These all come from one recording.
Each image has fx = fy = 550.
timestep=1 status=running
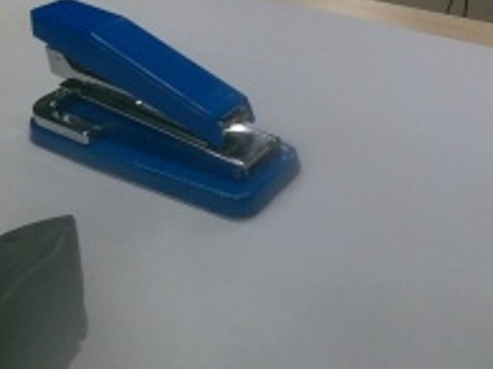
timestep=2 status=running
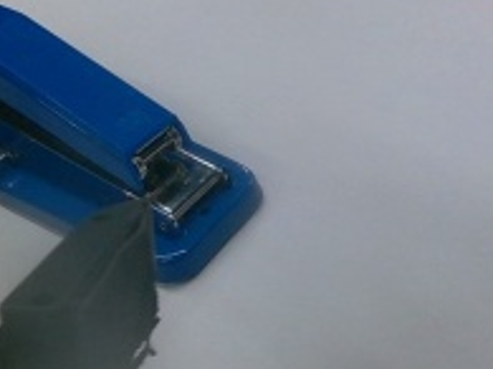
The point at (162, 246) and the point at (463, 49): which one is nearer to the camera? The point at (162, 246)
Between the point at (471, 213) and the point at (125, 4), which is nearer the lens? The point at (471, 213)
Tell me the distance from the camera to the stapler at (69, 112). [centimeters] About 17.2 cm
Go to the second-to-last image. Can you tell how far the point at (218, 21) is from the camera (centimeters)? About 40.0 cm
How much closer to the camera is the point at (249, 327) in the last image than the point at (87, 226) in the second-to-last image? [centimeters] 7.1 cm
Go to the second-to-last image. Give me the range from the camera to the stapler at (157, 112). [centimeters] About 24.5 cm
